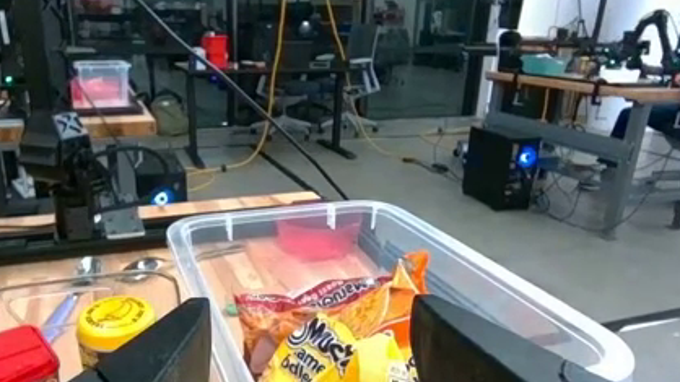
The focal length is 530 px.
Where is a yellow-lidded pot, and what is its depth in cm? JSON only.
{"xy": [114, 325], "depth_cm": 32.8}
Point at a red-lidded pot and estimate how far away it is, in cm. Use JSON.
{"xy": [12, 364], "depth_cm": 33.8}
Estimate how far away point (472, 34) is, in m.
5.07
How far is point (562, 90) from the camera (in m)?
3.07
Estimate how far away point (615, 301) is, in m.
2.32
